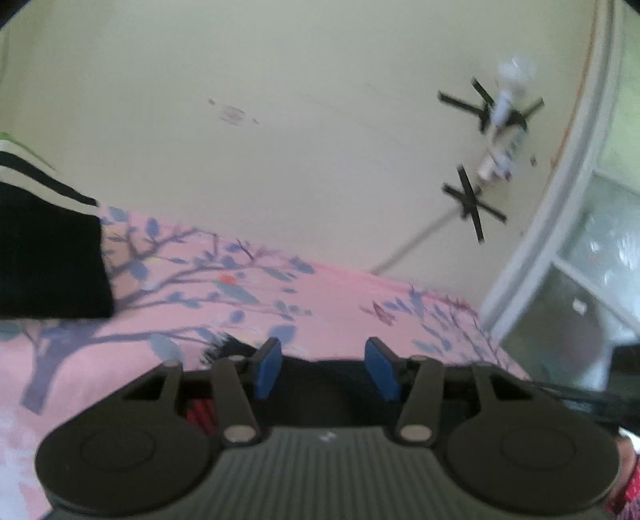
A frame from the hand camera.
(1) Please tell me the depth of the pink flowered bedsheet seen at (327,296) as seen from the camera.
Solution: 19.4 inches
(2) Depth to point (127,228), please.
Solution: 15.8 inches
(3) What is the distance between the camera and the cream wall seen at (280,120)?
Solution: 16.7 inches
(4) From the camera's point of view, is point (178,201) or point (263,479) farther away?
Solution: point (178,201)
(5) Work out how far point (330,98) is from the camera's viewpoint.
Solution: 16.7 inches
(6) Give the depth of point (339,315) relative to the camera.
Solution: 17.5 inches
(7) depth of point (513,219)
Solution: 25.4 inches
